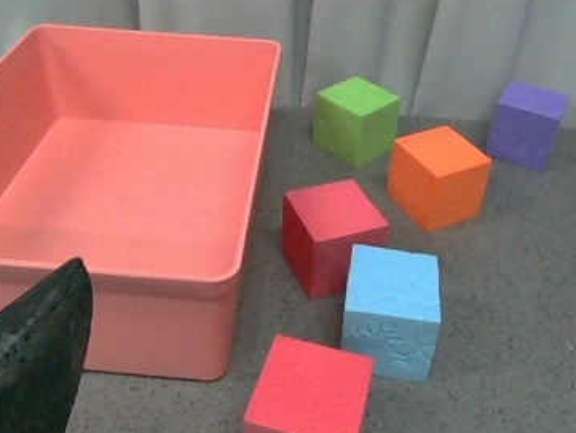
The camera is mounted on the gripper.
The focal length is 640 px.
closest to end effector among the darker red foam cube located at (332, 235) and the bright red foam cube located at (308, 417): bright red foam cube
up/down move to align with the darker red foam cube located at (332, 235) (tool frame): down by 199 mm
